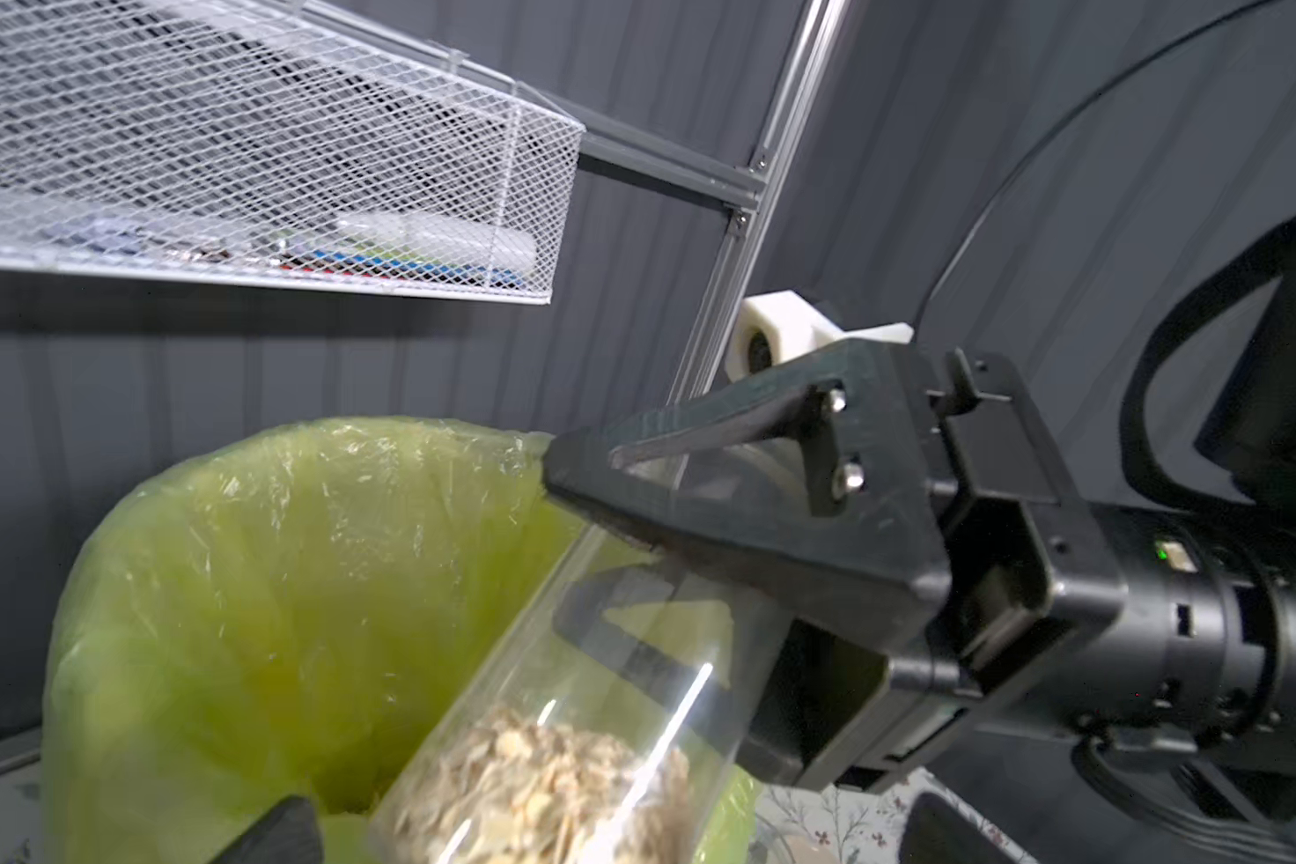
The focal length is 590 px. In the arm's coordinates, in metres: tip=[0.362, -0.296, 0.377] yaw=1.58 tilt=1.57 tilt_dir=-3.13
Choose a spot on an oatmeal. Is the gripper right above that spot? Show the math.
Oatmeal: pixel (548, 830)
Going straight down, the gripper lands at: (607, 823)
Offset right in the image: about -0.010 m
Offset up in the image: about -0.003 m
Image right, in the arm's axes = (cos(yaw), sin(yaw)) = (cos(1.58), sin(1.58)) = (-0.009, 1.000)
Image up, in the arm's axes = (-sin(yaw), cos(yaw)) = (-1.000, -0.009)
Move = offset right * image right + offset up * image up = -0.010 * (-0.009, 1.000) + (-0.003) * (-1.000, -0.009) = (0.003, -0.010) m
Goal = tip + move = (0.362, -0.296) + (0.003, -0.010) = (0.365, -0.306) m
Distance to move = sqrt(0.003^2 + (-0.010)^2) = 0.010 m
Lined up (within 0.02 m)? 0.010 < 0.02, so yes
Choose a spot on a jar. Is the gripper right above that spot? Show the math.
Jar: pixel (566, 704)
Going straight down, the gripper lands at: (607, 823)
Offset right in the image: about -0.010 m
Offset up in the image: about 0.014 m
Image right, in the arm's axes = (cos(yaw), sin(yaw)) = (cos(1.58), sin(1.58)) = (-0.009, 1.000)
Image up, in the arm's axes = (-sin(yaw), cos(yaw)) = (-1.000, -0.009)
Move = offset right * image right + offset up * image up = -0.010 * (-0.009, 1.000) + 0.014 * (-1.000, -0.009) = (-0.014, -0.010) m
Goal = tip + move = (0.362, -0.296) + (-0.014, -0.010) = (0.348, -0.306) m
Distance to move = sqrt((-0.014)^2 + (-0.010)^2) = 0.017 m
Lined up (within 0.02 m)? 0.017 < 0.02, so yes
